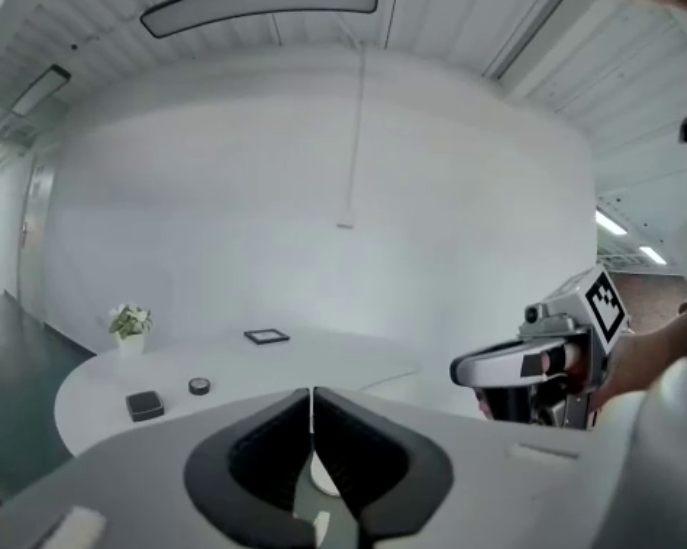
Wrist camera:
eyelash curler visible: no
the point at [445, 401] distance from viewpoint: 1219 mm
Euclidean the point at [350, 287]–the point at [192, 109]: 1619 mm
